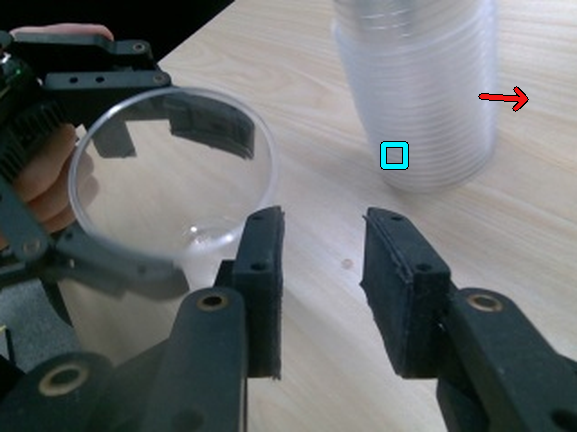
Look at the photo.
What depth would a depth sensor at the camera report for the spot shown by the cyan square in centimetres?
The estimated depth of the spot shown by the cyan square from the camera is 21 cm.
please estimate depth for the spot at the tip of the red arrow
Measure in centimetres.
The distance from the camera to the spot at the tip of the red arrow comes out to 23 cm.
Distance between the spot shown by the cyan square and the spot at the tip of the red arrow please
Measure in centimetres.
The spot shown by the cyan square and the spot at the tip of the red arrow sit about 10 cm from each other.
